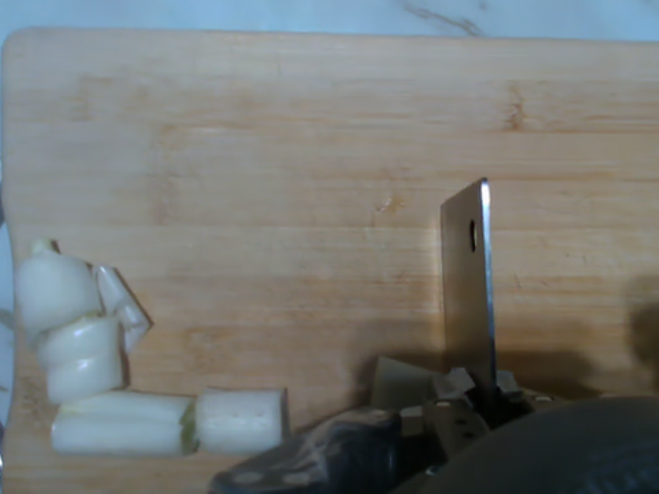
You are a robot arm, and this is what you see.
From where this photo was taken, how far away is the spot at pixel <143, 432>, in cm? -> Approximately 23.3cm.
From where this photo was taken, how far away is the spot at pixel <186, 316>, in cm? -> Approximately 25.2cm.
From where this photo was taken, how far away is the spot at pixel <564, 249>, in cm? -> Approximately 25.2cm.
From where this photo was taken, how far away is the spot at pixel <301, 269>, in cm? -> Approximately 25.2cm.
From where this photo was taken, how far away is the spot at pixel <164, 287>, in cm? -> Approximately 25.2cm.
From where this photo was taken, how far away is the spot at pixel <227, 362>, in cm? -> Approximately 25.2cm.
